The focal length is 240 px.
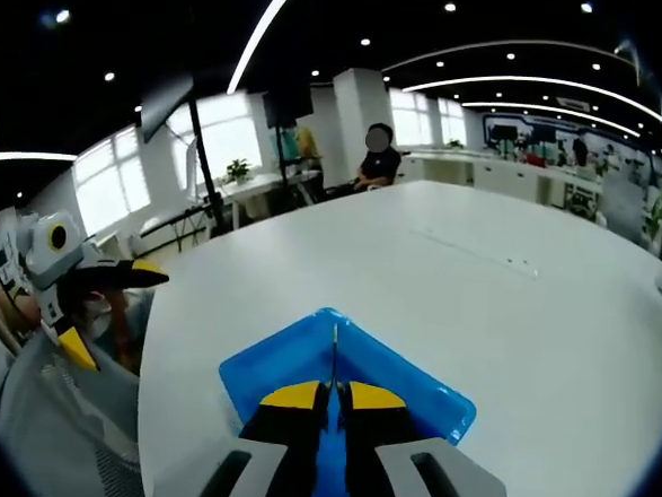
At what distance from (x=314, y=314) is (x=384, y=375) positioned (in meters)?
0.09

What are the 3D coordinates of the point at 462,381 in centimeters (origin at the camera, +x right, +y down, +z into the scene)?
(12.4, 12.1, 17.2)

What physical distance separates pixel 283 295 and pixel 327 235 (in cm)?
23.7

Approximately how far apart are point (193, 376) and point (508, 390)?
335mm

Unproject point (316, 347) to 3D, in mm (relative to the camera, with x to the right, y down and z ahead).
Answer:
(-15, 99, 226)

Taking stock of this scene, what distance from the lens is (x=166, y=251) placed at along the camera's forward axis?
122.79 inches

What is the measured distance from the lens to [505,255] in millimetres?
354

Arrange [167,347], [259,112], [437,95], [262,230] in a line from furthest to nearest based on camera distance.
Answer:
1. [437,95]
2. [259,112]
3. [262,230]
4. [167,347]

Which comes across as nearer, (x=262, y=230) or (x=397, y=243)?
(x=397, y=243)

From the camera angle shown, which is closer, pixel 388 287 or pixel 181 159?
pixel 388 287

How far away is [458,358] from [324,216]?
1.864 ft

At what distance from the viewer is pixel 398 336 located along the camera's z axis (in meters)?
0.24

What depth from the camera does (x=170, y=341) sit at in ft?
0.90

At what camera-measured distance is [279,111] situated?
1.56 m

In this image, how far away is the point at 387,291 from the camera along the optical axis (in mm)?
324

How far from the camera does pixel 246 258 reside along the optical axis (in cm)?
51.0

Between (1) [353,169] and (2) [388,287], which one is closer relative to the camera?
(2) [388,287]

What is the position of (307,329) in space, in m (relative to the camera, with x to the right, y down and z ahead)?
(-0.022, 0.076, 0.215)

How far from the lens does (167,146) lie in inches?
117.77

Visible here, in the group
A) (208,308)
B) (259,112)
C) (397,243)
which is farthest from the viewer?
(259,112)

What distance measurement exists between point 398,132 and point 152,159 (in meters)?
4.73

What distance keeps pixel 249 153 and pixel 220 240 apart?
3.64 m

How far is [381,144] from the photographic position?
1.91m
